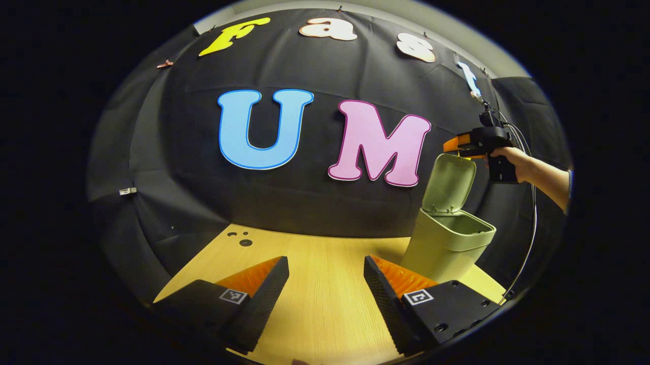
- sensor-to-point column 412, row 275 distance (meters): 0.093
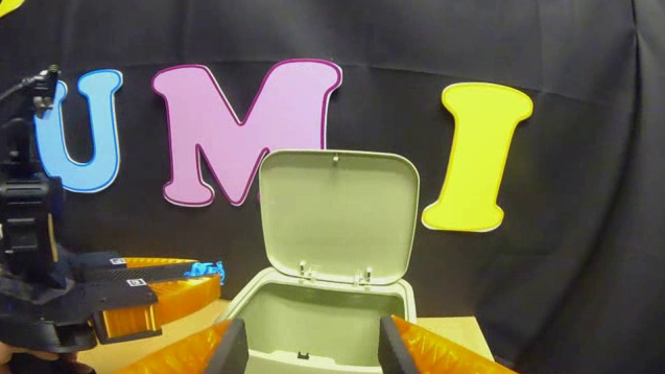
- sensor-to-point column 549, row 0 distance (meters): 0.423
